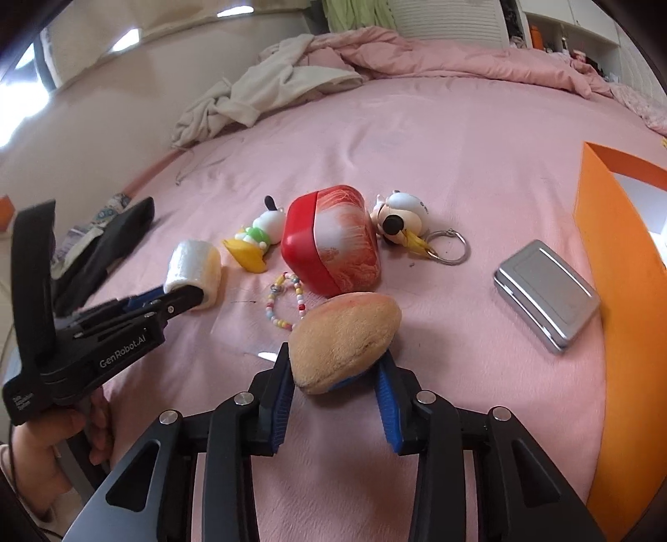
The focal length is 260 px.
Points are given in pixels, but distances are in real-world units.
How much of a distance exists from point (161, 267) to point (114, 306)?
0.102 meters

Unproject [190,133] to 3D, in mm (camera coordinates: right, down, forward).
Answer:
(-500, -531, 693)

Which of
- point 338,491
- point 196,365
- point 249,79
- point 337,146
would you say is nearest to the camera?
point 338,491

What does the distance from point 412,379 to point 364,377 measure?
33mm

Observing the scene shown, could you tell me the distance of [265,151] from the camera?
404 mm

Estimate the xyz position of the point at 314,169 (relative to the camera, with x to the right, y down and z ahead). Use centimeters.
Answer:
(-2.0, -13.3, 27.9)

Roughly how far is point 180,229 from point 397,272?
0.957ft

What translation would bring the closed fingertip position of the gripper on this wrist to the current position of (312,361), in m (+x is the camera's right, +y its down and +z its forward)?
(-0.009, -0.007, -0.035)

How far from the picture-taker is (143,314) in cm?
12.7

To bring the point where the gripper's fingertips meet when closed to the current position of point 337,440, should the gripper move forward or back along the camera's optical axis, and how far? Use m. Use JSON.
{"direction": "back", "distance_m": 0.029}

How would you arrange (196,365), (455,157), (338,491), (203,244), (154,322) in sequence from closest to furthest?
(338,491)
(154,322)
(196,365)
(203,244)
(455,157)

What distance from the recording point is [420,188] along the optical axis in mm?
199

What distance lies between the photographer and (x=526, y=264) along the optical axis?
10.2 cm

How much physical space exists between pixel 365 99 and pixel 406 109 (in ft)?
0.658

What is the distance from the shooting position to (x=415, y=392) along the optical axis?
3.19 inches

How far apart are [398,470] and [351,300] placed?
77 mm

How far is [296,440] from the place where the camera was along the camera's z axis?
0.104 metres

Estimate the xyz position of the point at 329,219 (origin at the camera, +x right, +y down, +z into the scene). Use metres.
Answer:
(-0.001, -0.032, 0.125)

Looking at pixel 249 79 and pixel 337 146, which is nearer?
pixel 337 146

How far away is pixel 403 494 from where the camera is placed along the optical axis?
7.5 centimetres

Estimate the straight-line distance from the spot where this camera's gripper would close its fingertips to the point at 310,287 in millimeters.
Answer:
41

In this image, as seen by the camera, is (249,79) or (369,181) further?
(249,79)

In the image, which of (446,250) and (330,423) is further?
(446,250)

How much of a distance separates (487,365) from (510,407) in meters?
0.024

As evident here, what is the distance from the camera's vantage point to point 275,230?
196mm

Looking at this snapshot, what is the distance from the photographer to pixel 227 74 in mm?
768

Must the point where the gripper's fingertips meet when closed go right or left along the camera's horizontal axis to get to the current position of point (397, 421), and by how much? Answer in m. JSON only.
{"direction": "right", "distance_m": 0.019}
